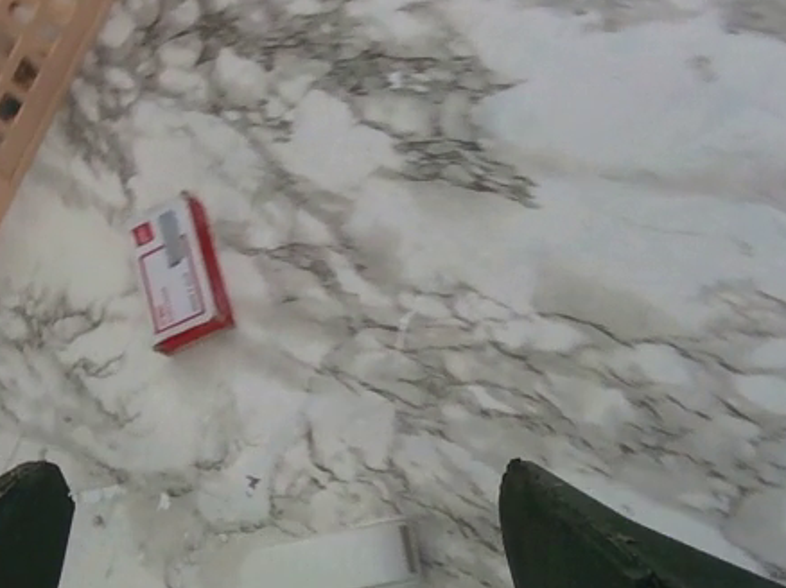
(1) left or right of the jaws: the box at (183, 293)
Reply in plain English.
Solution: Relative to the gripper, the box at (183, 293) is on the left.
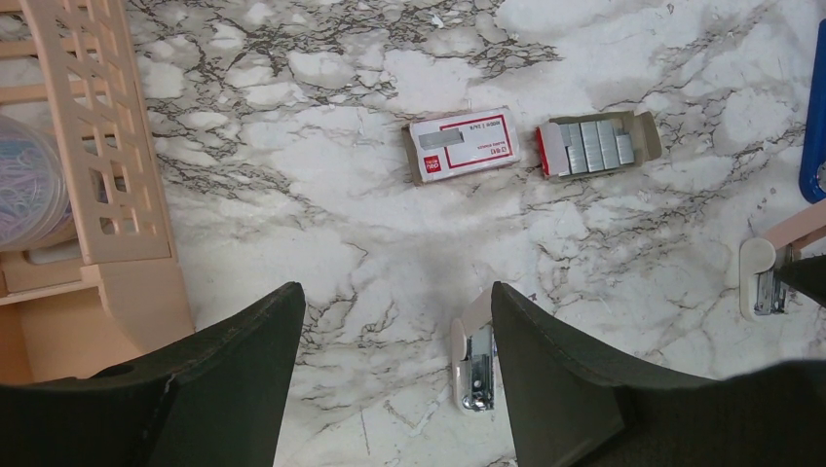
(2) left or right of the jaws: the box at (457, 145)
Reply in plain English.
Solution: Relative to the gripper, the box at (457, 145) is on the right.
